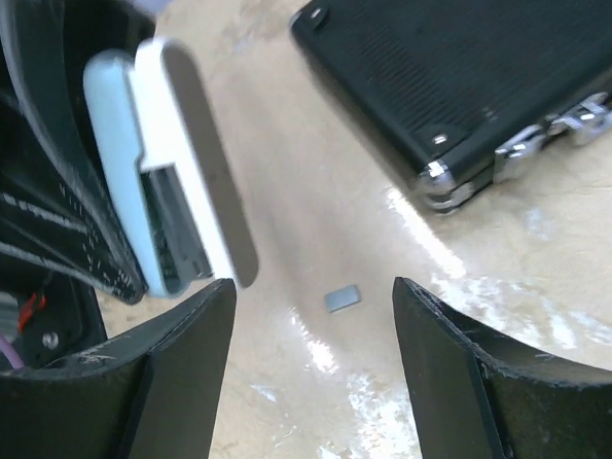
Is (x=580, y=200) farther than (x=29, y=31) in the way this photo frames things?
Yes

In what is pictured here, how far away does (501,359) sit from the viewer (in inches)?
2.83

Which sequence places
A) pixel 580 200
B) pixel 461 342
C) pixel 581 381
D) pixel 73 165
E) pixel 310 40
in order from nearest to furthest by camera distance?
1. pixel 581 381
2. pixel 461 342
3. pixel 73 165
4. pixel 580 200
5. pixel 310 40

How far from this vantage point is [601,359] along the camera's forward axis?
0.23 m

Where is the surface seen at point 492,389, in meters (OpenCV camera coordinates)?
(0.030, 0.026, 0.064)

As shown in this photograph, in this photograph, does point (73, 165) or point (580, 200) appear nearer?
point (73, 165)

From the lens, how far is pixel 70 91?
0.16 meters

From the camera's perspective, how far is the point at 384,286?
290 mm

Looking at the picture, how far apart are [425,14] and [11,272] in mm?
410

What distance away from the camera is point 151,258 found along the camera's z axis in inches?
6.74

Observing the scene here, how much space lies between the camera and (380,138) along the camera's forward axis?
11.22 inches

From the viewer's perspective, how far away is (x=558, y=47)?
0.783ft

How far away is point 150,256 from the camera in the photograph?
171mm

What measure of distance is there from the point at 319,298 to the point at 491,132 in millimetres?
164

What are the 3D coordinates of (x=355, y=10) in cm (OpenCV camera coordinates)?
(3.8, -16.7, 31.0)

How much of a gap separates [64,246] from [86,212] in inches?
0.86

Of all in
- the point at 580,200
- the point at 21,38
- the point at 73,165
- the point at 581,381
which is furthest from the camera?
the point at 580,200

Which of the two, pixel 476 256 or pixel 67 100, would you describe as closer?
pixel 67 100

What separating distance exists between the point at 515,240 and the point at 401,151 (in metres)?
0.10

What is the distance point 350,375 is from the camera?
0.28m

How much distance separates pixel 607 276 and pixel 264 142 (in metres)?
0.28

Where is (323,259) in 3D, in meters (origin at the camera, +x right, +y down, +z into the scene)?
(0.014, 0.024, 0.316)

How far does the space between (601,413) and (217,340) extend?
10.2 centimetres
